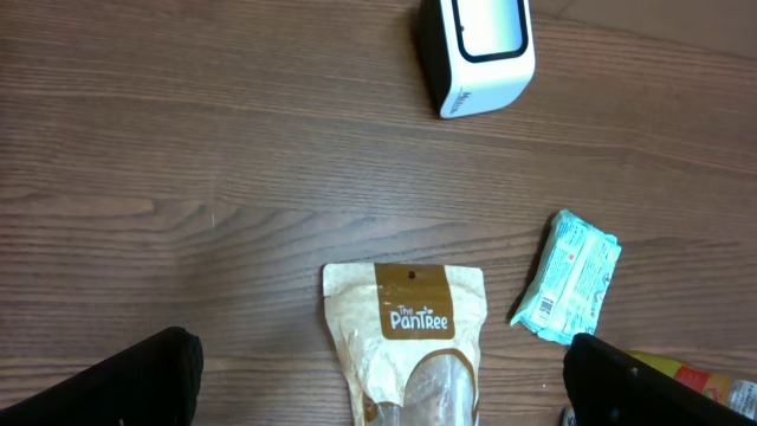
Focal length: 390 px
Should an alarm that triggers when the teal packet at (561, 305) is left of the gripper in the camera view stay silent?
yes
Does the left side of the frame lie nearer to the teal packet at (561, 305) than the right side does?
no
